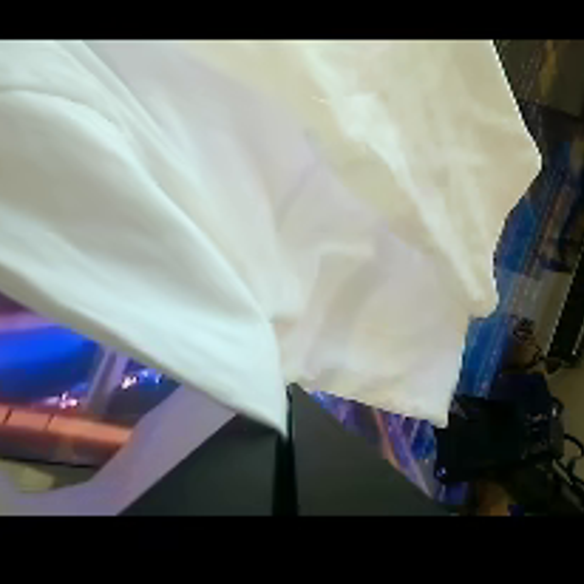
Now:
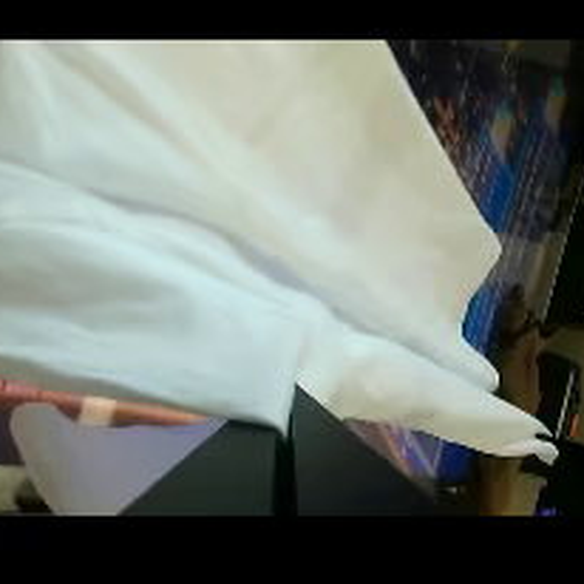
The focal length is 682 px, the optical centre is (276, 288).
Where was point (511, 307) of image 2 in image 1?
[521, 341]
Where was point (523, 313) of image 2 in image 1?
[532, 347]
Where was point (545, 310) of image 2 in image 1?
[548, 346]
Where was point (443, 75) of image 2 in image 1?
hidden
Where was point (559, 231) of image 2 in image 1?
[569, 268]
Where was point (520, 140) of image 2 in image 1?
[544, 174]
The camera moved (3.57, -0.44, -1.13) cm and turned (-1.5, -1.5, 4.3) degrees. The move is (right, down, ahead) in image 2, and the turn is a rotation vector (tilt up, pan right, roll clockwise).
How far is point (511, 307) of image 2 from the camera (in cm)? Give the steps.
In image 1: (521, 341)
Lens distortion: small
Corrected for the turn = (521, 341) rotated by (1.5, 1.5, -4.3) degrees = (544, 304)
Disparity in x = 544 - 511 = 33 px
Pixels from centre = 544 - 276 = 268 px
Depth = (focal length × move right - pixels from centre × move ahead) / disparity = (682 × 3.57 - 268 × (-1.13)) / 33 = (2434.74 - (-302.84)) / 33 = 2737.58 / 33 = 83.0 cm
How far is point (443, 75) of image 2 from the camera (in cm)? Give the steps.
In image 1: hidden, so can't triangulate
Estimated depth ≈ 55.6 cm
